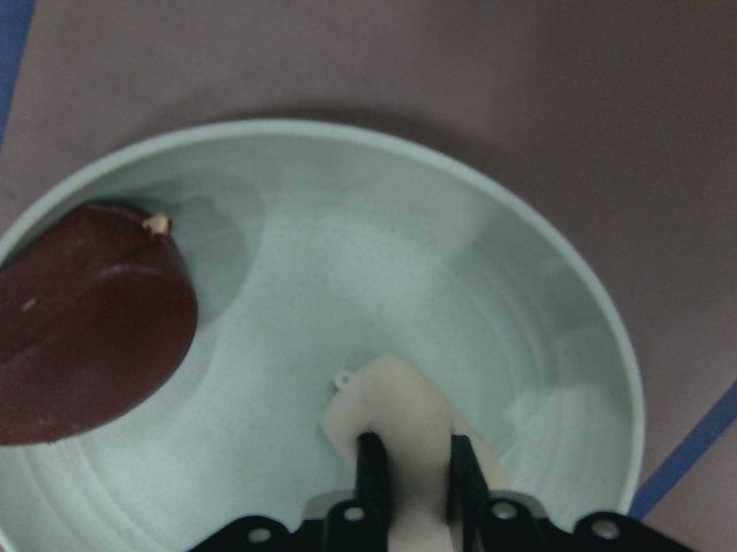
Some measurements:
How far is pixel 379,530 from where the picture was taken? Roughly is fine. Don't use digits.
Eleven centimetres.
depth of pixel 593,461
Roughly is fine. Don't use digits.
Sixteen centimetres.
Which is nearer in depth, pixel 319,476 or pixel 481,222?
Pixel 481,222.
